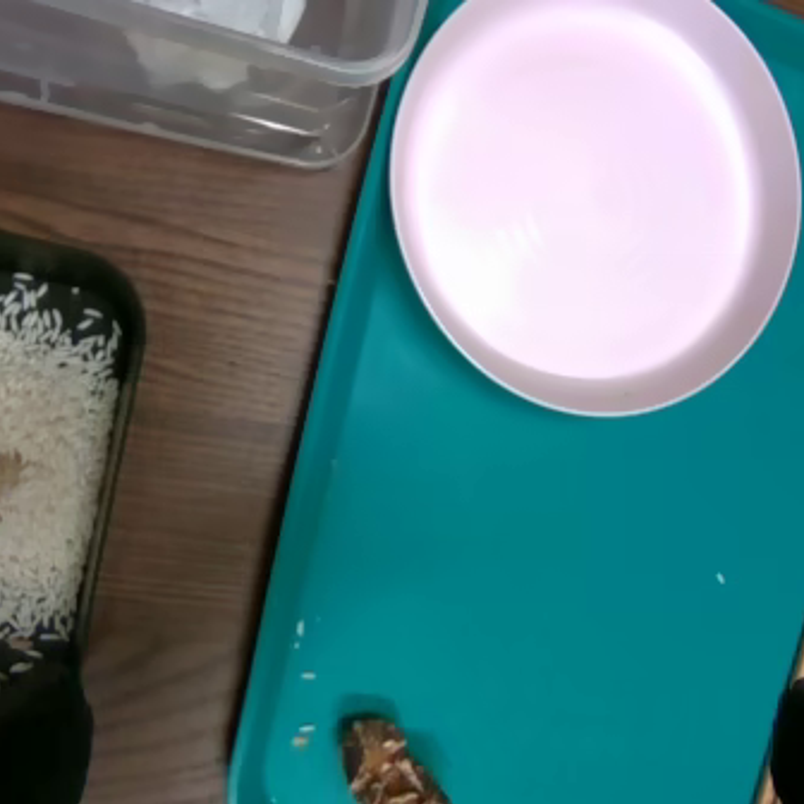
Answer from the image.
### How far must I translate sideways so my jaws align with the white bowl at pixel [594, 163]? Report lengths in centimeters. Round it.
Around 7 cm right.

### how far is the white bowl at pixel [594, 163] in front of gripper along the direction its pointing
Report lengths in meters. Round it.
Around 0.28 m forward.

